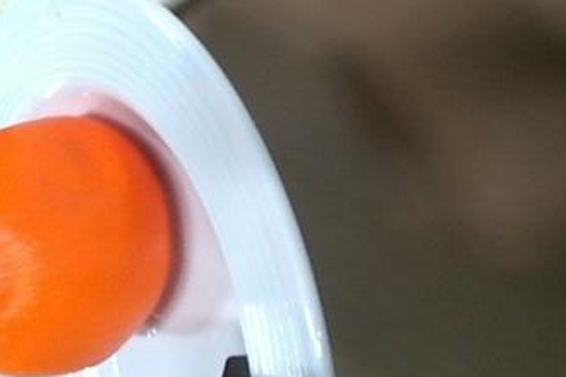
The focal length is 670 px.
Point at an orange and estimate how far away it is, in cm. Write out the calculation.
Position in the image: (54, 242)
Edge pixels: (38, 120), (68, 370)
Apparent size = √((68 - 38)² + (370 - 120)²) = 252 px
Physical size ≈ 6.3 cm
Distance from the camera = focal length · physical size / apparent size = 670 · 6.3 / 252 = 16.8 cm
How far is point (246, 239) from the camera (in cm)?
12.0
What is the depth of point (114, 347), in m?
0.171
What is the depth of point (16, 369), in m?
0.161
